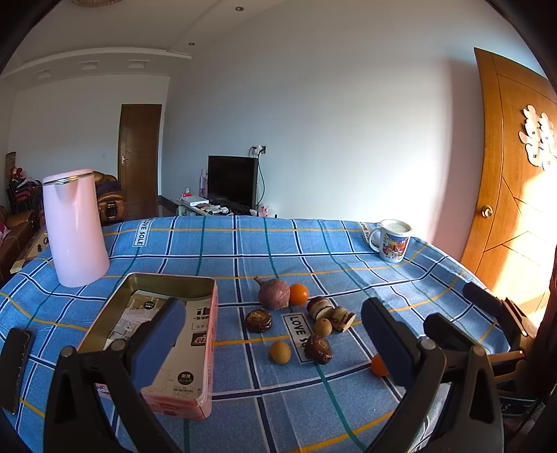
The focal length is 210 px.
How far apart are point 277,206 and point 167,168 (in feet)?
9.428

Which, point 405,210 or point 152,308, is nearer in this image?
point 152,308

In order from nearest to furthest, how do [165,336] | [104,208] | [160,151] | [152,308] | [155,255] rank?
[165,336], [152,308], [155,255], [104,208], [160,151]

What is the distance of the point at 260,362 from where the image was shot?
8.70 inches

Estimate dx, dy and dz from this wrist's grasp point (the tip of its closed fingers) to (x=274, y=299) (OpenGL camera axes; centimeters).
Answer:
(0.4, -5.3, -16.8)

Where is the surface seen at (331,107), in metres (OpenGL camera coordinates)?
(0.409, 0.909, -1.237)

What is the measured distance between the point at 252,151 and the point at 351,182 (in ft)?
3.219

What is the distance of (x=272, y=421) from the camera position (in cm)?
15.0

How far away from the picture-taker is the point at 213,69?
81.17 inches

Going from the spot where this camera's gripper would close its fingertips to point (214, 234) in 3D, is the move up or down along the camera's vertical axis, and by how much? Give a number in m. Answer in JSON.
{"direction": "up", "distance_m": 0.044}

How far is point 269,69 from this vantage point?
149.3 cm

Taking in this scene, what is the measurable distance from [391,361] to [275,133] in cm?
181.8

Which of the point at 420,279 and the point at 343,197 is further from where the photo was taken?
the point at 343,197

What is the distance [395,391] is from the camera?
0.571ft

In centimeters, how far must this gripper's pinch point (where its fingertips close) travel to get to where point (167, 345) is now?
7.1

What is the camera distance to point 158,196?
4.023 m

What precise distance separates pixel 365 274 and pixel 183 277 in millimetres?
371

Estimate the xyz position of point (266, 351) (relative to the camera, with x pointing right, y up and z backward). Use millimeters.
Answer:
(-7, -140, -239)

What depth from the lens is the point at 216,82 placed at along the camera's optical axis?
2052 millimetres

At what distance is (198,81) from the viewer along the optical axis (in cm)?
233.8

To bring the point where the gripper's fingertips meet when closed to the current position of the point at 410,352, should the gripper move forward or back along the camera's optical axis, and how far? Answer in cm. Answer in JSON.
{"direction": "back", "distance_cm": 7.1}

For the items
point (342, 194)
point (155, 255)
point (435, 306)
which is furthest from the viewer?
point (342, 194)

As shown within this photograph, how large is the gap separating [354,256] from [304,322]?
0.974 ft

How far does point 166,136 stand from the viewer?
134.12 inches

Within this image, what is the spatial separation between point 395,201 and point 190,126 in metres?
2.851

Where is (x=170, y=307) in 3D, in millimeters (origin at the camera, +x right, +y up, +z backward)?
(-50, -34, -92)
